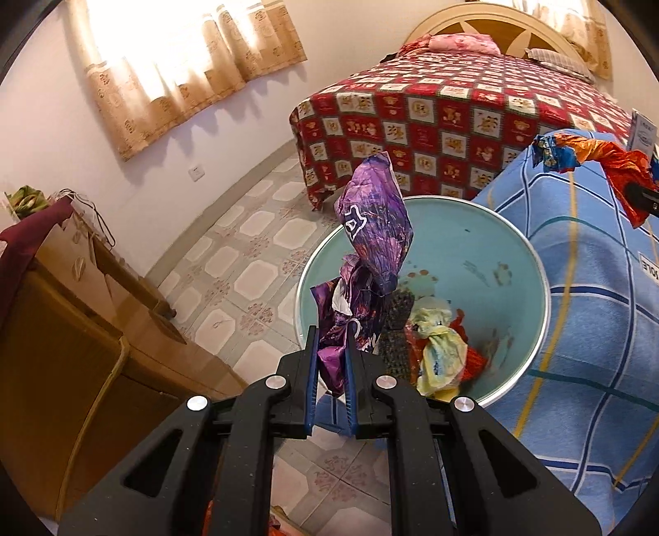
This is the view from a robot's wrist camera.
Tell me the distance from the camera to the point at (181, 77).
It's 91.1 cm away.
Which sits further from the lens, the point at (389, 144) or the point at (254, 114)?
The point at (254, 114) is further away.
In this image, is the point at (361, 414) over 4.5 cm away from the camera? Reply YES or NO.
YES
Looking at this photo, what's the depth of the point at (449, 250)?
I'd estimate 28.7 cm.
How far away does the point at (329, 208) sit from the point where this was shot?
Looks like 127.2 cm.
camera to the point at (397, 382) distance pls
It's 7.4 cm away.
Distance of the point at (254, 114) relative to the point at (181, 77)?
About 64.1 cm.
